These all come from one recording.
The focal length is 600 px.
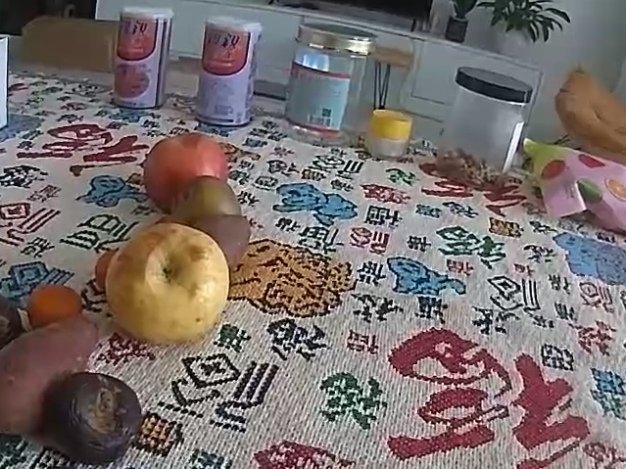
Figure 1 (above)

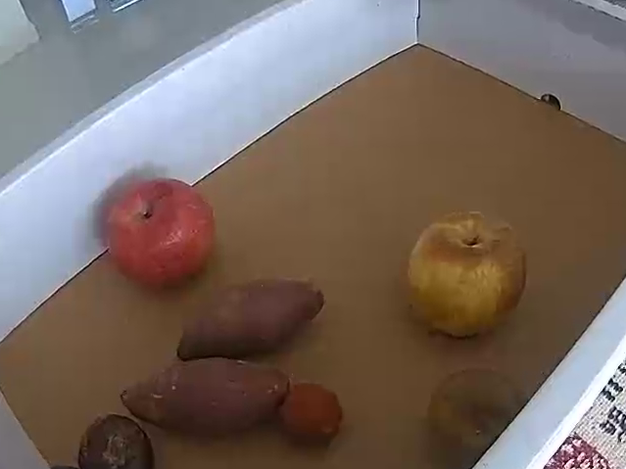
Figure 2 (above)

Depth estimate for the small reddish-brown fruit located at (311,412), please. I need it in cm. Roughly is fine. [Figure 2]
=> I'd say 29 centimetres.
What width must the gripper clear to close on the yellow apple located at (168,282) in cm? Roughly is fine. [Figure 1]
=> About 6 centimetres across.
